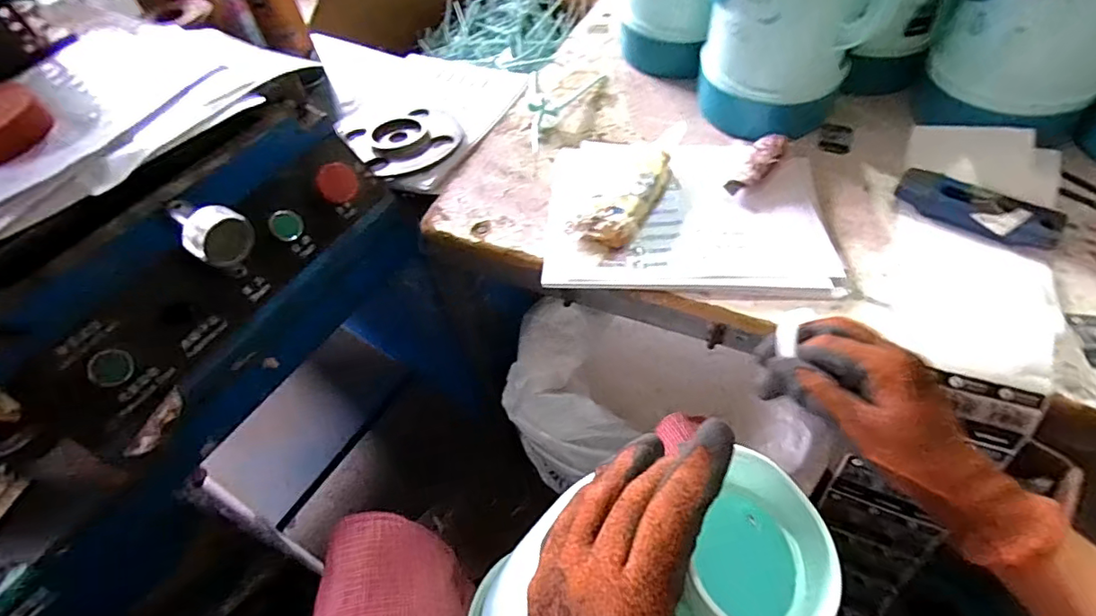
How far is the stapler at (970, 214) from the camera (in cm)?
51.3
